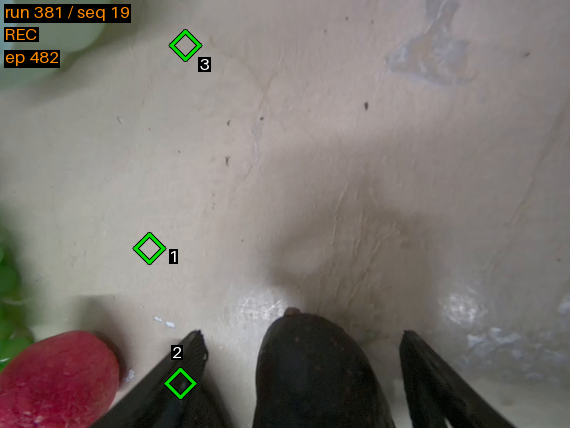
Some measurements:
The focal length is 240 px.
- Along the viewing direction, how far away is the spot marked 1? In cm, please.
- 15.3cm
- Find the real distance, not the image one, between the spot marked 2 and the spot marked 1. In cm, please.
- 9.3cm
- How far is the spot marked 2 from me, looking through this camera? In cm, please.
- 8.0cm
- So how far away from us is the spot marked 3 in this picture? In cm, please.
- 13.2cm
